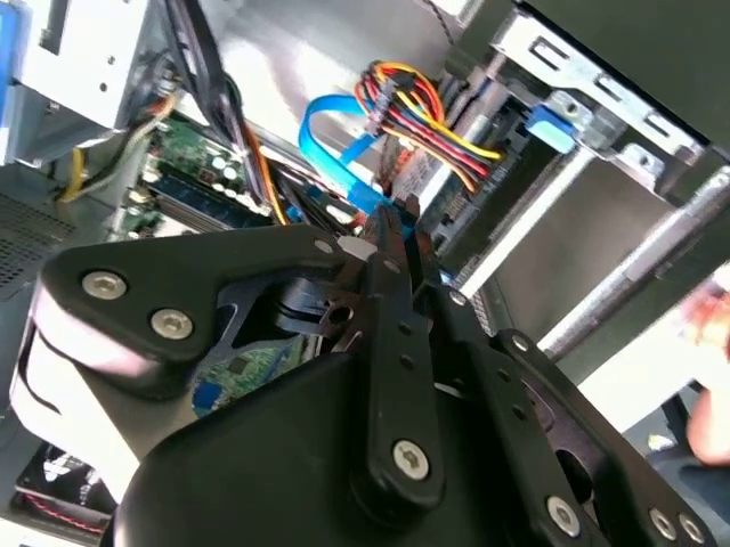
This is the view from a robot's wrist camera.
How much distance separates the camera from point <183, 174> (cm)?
About 32.2 cm.
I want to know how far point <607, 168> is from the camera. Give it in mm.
It's about 246 mm away.
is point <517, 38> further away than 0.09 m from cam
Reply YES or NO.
YES
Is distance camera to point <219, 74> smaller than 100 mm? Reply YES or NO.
NO
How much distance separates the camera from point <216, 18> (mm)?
231 mm, roughly.
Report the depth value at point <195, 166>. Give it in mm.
319 mm.
